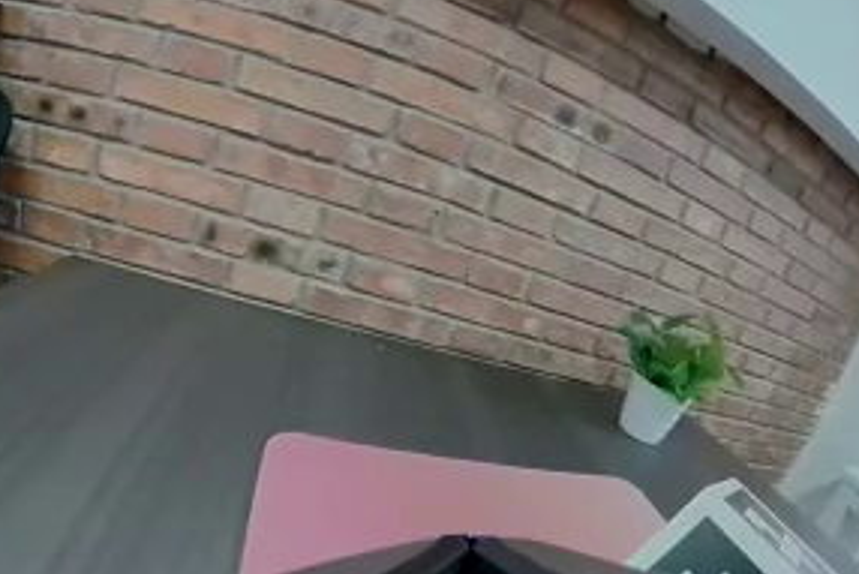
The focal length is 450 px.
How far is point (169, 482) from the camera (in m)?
0.298
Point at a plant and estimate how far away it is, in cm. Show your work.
Position in the image: (677, 356)
Endpoints: (666, 320), (693, 400)
Apparent size = sqrt((693 - 666)^2 + (400 - 320)^2) = 84 px
True size: about 13.8 cm
Distance from the camera = focal length * true size / apparent size = 450 * 13.8 / 84 = 73.9 cm
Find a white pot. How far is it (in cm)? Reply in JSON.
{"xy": [650, 413], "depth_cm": 69.9}
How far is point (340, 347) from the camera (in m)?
0.646
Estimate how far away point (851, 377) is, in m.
1.098
